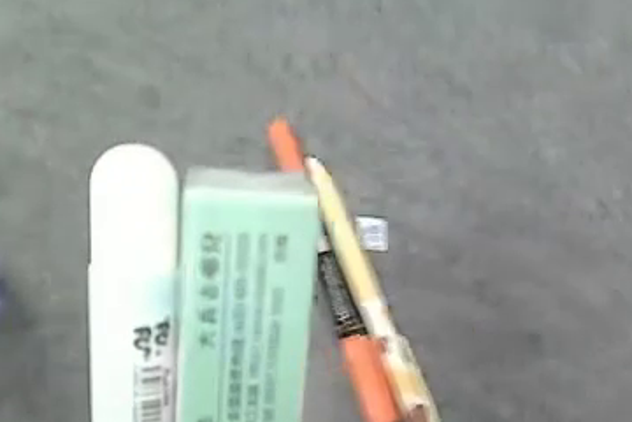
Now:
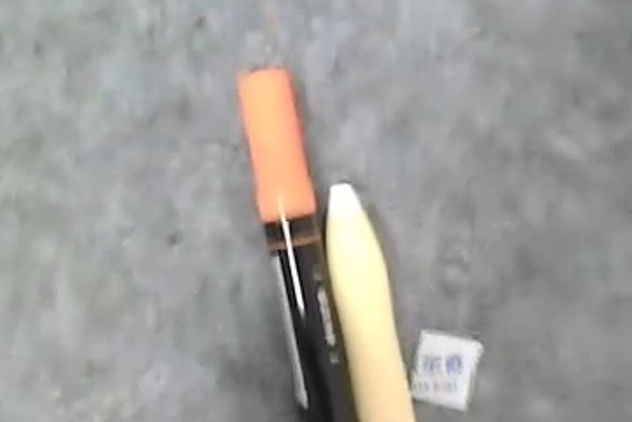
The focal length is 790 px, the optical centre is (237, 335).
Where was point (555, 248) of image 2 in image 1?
[408, 179]
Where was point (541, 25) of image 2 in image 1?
[381, 96]
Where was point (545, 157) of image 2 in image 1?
[395, 144]
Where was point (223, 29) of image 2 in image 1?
[255, 109]
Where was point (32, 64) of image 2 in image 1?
[183, 128]
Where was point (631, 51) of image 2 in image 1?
[421, 102]
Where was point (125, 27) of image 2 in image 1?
[217, 112]
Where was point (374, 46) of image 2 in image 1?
[316, 110]
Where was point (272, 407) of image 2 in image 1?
hidden
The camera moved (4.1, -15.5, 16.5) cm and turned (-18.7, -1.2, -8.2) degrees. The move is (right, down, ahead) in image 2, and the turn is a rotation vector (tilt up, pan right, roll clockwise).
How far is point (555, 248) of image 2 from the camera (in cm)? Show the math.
Same point in image 1: (408, 179)
Lens distortion: small
Corrected for the turn = (408, 179) rotated by (18.7, 1.2, 8.2) degrees = (491, -87)
Shift in y = -87 − 248 = -335 px
Pixels from centre = -87 − 335 = -422 px
Depth = (focal length × move down − pixels from centre × move ahead) ÷ shift = (790 × (-15.5) − (-422) × 16.5) ÷ (-335) = (-12245 − (-6963)) ÷ (-335) = -5282 ÷ (-335) = 15.8 cm
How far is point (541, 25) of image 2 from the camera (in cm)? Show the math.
Same point in image 1: (381, 96)
Lens distortion: small
Corrected for the turn = (381, 96) rotated by (18.7, 1.2, 8.2) degrees = (483, -199)
Shift in y = -199 − 25 = -224 px
Pixels from centre = -199 − 335 = -534 px
Depth = (focal length × move down − pixels from centre × move ahead) ÷ shift = (790 × (-15.5) − (-534) × 16.5) ÷ (-224) = (-12245 − (-8811)) ÷ (-224) = -3434 ÷ (-224) = 15.3 cm
